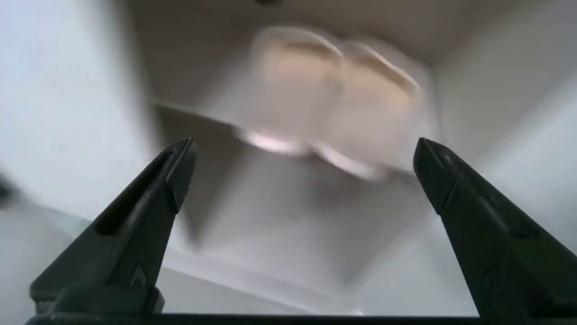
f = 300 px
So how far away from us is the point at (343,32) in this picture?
39.2 cm, roughly.
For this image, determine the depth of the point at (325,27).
It's about 39.1 cm away.
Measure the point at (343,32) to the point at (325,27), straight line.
My estimate is 2.5 cm.
